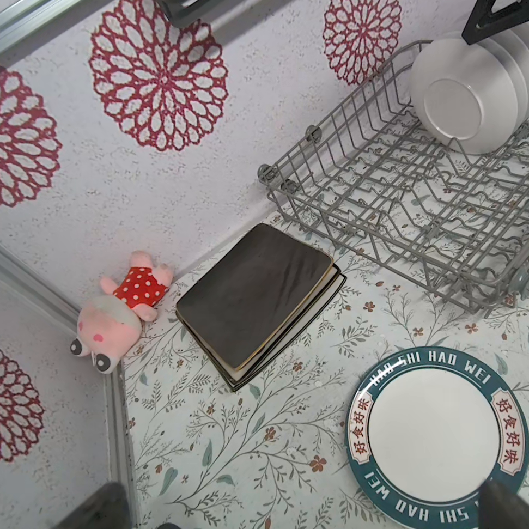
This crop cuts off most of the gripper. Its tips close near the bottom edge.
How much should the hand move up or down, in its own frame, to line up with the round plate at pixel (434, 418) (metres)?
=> 0.200 metres down
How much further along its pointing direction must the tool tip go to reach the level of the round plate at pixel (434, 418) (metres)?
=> Around 0.233 metres
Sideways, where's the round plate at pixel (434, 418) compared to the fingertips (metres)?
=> 0.141 metres to the right
